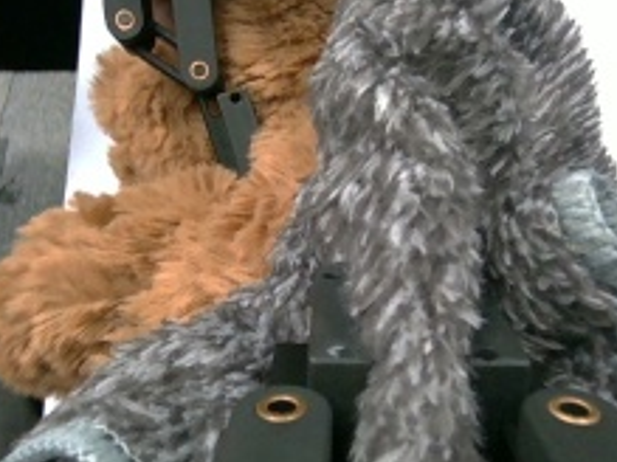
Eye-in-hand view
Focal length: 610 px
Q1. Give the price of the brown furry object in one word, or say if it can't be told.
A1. Unknown

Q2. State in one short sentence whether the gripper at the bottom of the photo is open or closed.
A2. I can't tell, because grey fur hides its fingers.

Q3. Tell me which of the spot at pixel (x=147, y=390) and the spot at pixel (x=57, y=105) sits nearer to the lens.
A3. the spot at pixel (x=147, y=390)

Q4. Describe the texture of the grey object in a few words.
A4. Shaggy, soft-looking fur

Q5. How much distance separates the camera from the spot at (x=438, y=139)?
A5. 8.6 cm

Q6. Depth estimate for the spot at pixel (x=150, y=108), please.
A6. 21.2 cm

